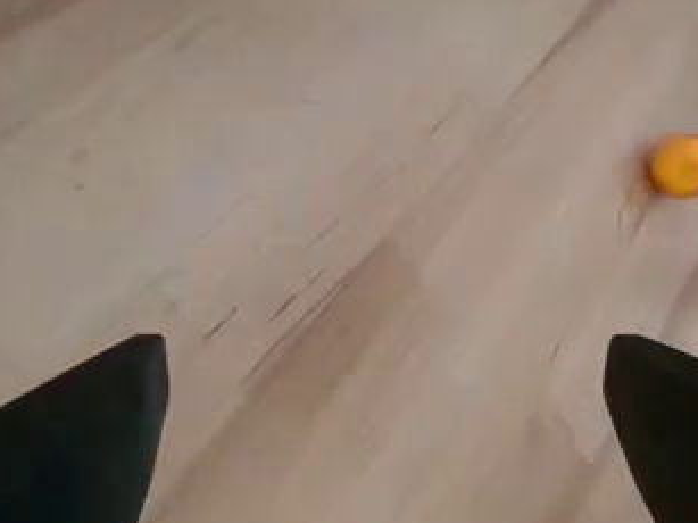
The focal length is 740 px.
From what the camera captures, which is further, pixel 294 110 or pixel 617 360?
pixel 294 110

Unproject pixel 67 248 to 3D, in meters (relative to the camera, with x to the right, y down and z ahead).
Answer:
(-0.070, -0.003, 0.181)

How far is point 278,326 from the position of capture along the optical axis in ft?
0.712

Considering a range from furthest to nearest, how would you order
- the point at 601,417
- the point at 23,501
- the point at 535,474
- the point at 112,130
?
the point at 601,417, the point at 535,474, the point at 112,130, the point at 23,501

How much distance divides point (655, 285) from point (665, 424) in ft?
0.894

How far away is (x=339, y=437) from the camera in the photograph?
22.6 cm

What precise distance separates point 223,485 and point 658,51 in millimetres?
305

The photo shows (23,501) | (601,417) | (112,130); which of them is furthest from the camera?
(601,417)

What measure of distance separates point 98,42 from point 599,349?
0.756ft

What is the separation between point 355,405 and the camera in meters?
0.231

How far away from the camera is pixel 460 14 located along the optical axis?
0.926 feet

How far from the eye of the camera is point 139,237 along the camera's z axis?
19.4cm

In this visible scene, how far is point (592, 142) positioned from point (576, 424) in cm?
12.2

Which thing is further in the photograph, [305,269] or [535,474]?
[535,474]

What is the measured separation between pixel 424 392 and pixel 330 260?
0.057 m

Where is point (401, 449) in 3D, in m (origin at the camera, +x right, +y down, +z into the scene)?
(0.017, 0.061, 0.241)

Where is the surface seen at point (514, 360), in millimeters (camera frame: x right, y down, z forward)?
(62, 37, 280)

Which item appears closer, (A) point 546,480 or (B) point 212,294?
(B) point 212,294

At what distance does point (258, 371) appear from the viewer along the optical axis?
0.211 metres

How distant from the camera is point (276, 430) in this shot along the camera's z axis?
0.213 meters

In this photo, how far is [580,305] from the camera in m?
0.309

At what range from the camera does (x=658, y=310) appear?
0.344 meters
